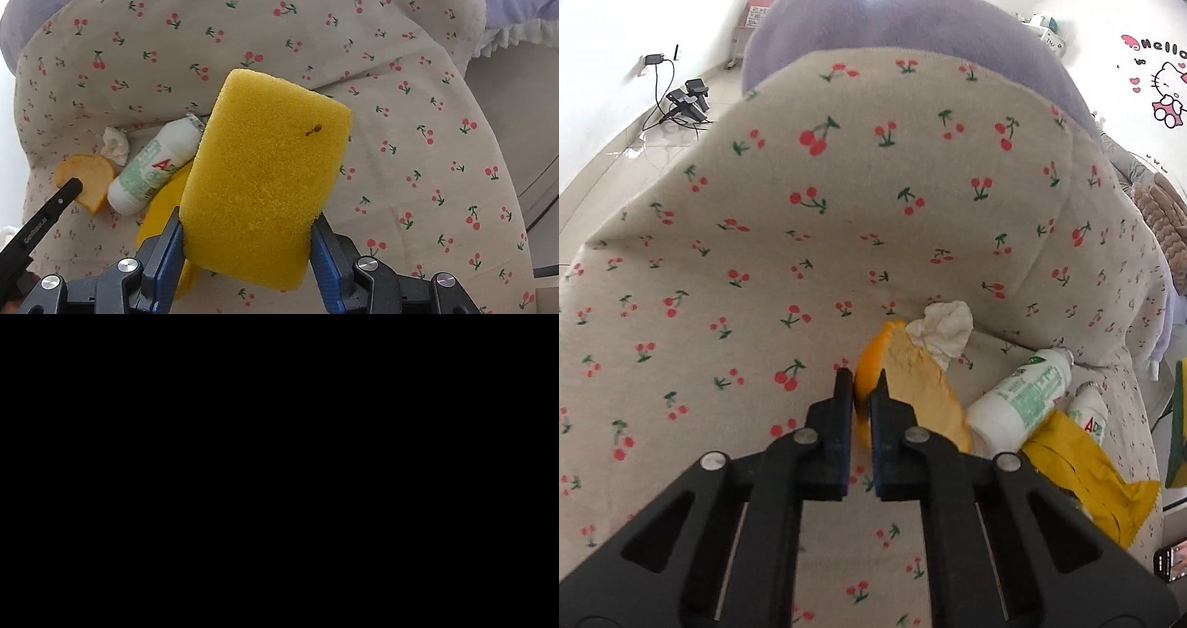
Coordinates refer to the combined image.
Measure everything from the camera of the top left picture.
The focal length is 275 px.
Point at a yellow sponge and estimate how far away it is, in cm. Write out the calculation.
Position in the image: (264, 177)
Edge pixels: (194, 159), (325, 203)
Apparent span = √((325 − 194)² + (203 − 159)²) = 138 px
Real span ≈ 5.3 cm
Depth = focal length × real span / apparent span = 275 × 5.3 / 138 = 10.6 cm
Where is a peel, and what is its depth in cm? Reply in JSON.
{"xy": [90, 177], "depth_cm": 26.0}
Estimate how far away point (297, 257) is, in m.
0.101
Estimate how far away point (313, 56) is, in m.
0.214
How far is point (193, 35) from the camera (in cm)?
19.5
